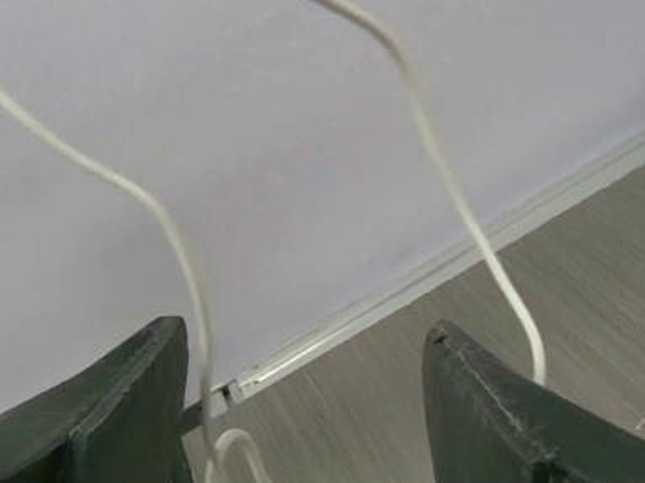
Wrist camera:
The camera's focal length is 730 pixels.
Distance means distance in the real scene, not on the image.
Q1. need distance the spot at column 236, row 322 to the spot at column 207, row 113
A1. 238 mm

Q2. What's the z-distance of the spot at column 578, row 446 from the camera?
A2. 81 mm

Q3. For the spot at column 125, row 44 and the spot at column 273, row 219, whose distance to the camera is larger?
A3. the spot at column 273, row 219

Q4. please estimate depth for the spot at column 236, row 322
A4. 784 mm

Q5. Depth estimate for the spot at column 207, row 113, please.
A5. 661 mm

